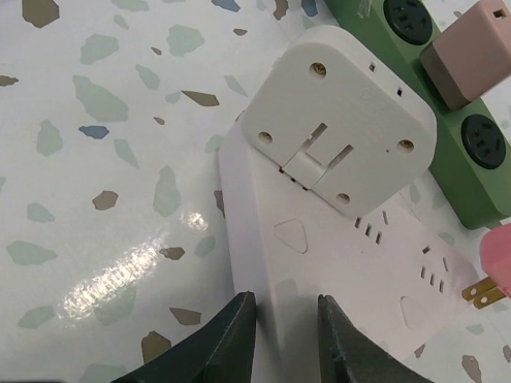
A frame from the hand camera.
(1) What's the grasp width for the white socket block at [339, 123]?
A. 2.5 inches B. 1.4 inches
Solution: A
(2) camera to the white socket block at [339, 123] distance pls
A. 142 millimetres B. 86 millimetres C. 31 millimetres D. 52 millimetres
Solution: A
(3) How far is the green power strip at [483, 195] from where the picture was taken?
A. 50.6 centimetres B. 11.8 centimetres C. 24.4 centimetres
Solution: C
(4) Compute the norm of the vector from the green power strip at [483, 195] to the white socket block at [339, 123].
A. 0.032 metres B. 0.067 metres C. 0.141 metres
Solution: C
